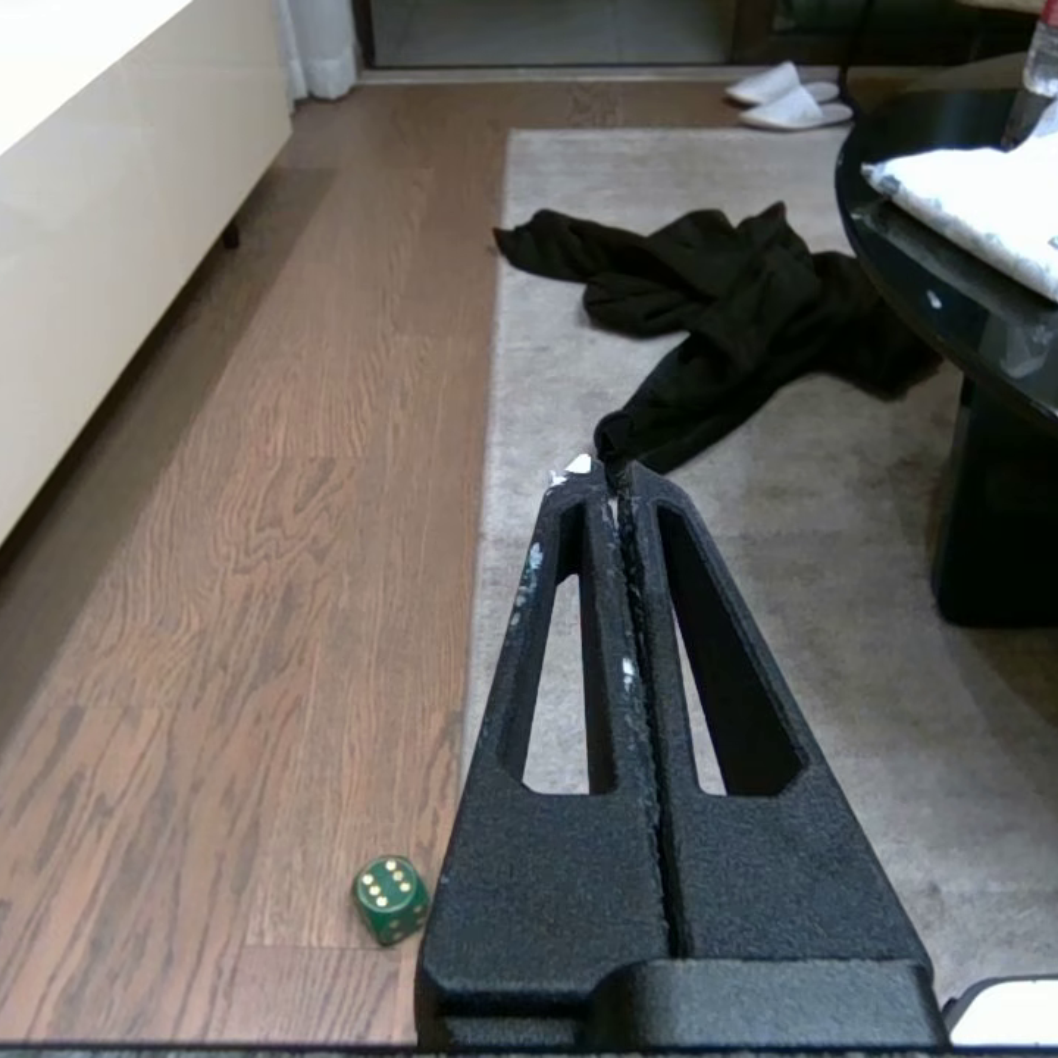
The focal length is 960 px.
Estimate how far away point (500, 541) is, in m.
1.077
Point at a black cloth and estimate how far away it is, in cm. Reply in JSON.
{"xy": [736, 310], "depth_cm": 125.7}
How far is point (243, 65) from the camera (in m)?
1.469
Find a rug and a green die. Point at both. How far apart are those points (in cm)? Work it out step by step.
Rug: at (853, 617), depth ≈ 97.5 cm
Green die: at (391, 901), depth ≈ 72.9 cm
Difference in the image plane ≈ 48.2 cm
Depth difference = 97.5 − 72.9 = 24.6 cm
Total distance = √(difference in the image plane² + depth difference²) = √(48.2² + 24.6²) = 54.1 cm
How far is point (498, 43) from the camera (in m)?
2.348
